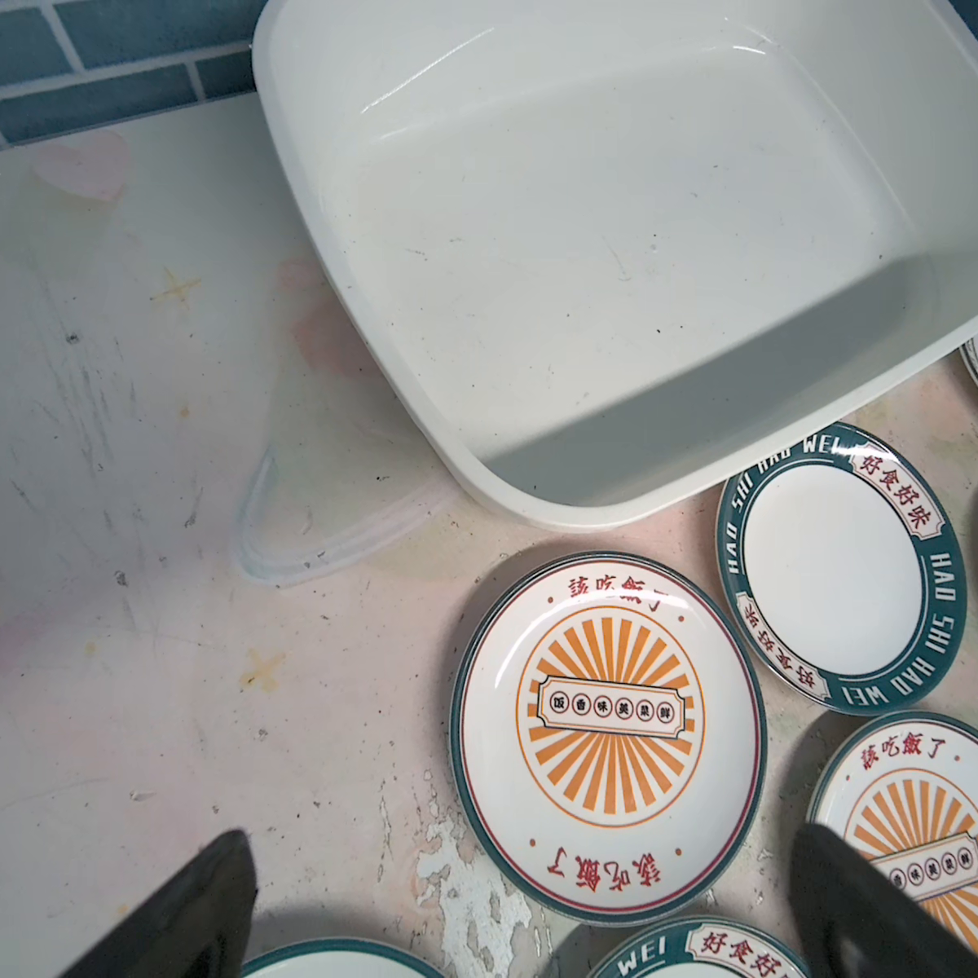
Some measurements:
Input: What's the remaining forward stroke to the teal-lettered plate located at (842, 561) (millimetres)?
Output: Around 254 mm
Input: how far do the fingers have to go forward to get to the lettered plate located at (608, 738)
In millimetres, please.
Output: Around 161 mm
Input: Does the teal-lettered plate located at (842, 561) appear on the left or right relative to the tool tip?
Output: Right
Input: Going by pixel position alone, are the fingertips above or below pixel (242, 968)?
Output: Above
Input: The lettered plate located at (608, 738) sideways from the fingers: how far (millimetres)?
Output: Right 47 mm
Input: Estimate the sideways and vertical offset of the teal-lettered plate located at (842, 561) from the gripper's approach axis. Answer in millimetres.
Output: Right 214 mm; down 102 mm
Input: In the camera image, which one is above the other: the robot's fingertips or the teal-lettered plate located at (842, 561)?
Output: The teal-lettered plate located at (842, 561)
